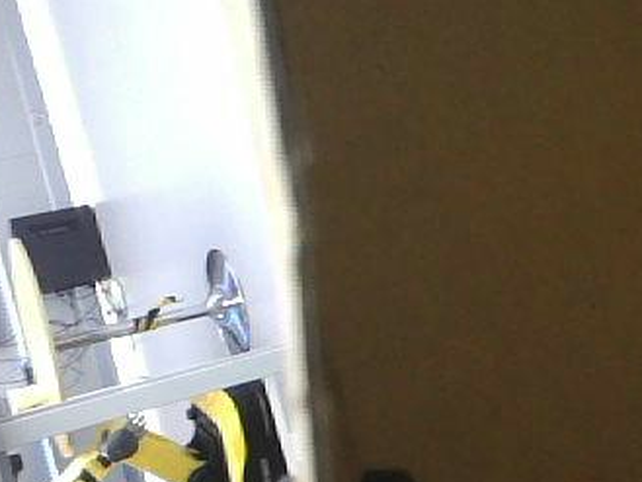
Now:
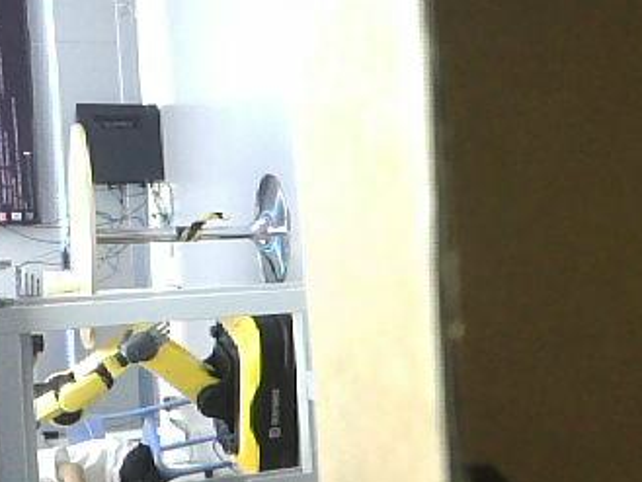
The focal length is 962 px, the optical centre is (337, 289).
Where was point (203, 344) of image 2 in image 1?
[183, 429]
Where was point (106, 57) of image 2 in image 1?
[29, 168]
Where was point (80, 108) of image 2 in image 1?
[14, 222]
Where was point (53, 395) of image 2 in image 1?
out of view
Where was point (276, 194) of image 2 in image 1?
[223, 267]
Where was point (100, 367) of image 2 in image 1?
[83, 473]
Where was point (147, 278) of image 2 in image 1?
[113, 375]
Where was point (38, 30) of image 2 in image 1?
out of view
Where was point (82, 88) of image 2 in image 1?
[12, 203]
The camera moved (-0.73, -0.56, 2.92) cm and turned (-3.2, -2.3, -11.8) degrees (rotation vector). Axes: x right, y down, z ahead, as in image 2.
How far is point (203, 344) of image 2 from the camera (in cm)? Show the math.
In image 1: (183, 429)
Lens distortion: small
Corrected for the turn = (183, 429) rotated by (3.2, 2.3, 11.8) degrees = (203, 344)
Disparity in x = 203 - 203 = 0 px, too small to triangulate
Estimated depth ~ 366.0 cm
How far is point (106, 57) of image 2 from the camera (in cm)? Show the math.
In image 1: (29, 168)
Lens distortion: small
Corrected for the turn = (29, 168) rotated by (3.2, 2.3, 11.8) degrees = (104, 58)
Disparity in x = 104 - 106 = -2 px, too small to triangulate
Estimated depth ~ 518.1 cm
